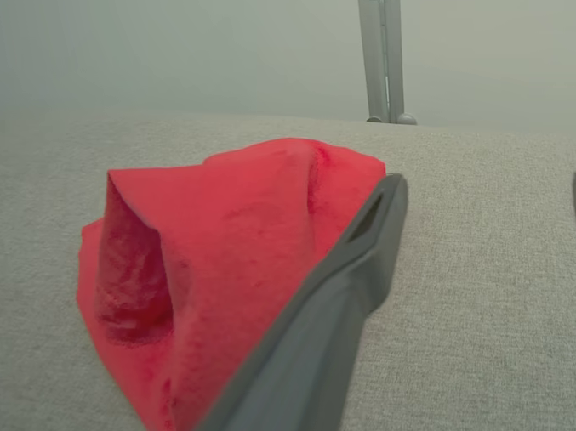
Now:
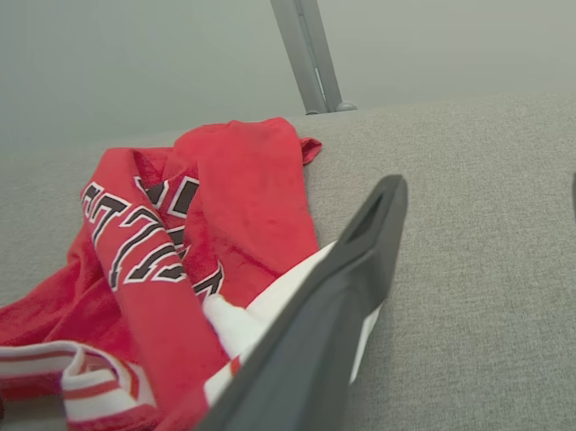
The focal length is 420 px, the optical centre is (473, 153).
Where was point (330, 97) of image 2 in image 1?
[394, 106]
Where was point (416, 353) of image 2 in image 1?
[455, 373]
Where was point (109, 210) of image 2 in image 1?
moved
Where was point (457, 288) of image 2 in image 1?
[500, 319]
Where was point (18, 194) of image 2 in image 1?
[113, 147]
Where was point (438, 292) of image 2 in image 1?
[482, 319]
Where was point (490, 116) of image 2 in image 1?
[549, 155]
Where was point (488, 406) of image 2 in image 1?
out of view
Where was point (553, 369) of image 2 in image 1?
out of view
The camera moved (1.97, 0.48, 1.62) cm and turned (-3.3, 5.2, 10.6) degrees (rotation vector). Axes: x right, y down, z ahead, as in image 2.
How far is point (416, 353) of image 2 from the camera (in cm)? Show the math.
In image 1: (455, 373)
Lens distortion: small
Without the rotation = (455, 373) rotated by (3.3, -5.2, -10.6) degrees = (456, 347)
Disparity in x = 456 - 416 = 40 px
Pixels from centre = 456 - 473 = -17 px
Depth = (focal length · move right - pixels from centre · move ahead) / disparity = (420 · 1.97 - (-17) · 1.62) / 40 = (827.4 - (-27.54)) / 40 = 854.94 / 40 = 21.4 cm
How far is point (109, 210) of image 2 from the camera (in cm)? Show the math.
In image 1: it moved, so can't triangulate
Depth ≈ 24.4 cm
